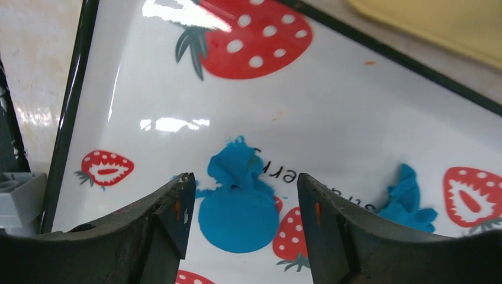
1. What move, in metres along the camera axes (x right, y down, z forward), would bring the gripper's fingertips exactly to the smooth round blue dumpling wrapper?
(-0.007, 0.035, 0.052)
